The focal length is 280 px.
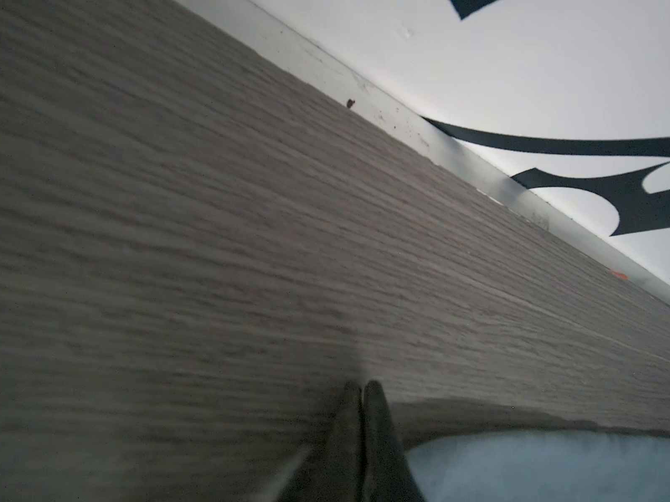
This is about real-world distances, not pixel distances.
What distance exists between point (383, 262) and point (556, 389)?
12.8 centimetres

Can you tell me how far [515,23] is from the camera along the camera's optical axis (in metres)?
0.103

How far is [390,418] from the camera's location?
7.6 centimetres

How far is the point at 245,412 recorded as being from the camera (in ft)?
0.288

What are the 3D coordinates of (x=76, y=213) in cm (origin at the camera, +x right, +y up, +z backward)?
(-6.4, 0.9, -7.7)

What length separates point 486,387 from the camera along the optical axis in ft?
0.415

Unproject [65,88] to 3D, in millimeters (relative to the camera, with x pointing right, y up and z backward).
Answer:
(-69, 39, -78)

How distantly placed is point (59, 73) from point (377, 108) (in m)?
0.118

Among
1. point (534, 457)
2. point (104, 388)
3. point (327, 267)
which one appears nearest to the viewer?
point (104, 388)

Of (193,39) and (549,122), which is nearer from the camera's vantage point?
(193,39)

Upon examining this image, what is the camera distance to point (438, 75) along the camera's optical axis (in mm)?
132

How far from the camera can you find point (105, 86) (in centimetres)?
8.1

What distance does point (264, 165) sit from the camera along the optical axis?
0.095 meters

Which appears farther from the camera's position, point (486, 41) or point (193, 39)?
point (486, 41)

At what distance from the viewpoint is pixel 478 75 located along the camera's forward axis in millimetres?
126

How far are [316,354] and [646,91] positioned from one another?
173 mm

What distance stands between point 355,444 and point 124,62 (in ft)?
0.373

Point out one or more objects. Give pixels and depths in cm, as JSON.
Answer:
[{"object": "counter", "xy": [166, 218], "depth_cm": 8.4}, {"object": "blue-grey t-shirt", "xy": [557, 469], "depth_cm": 13.5}]
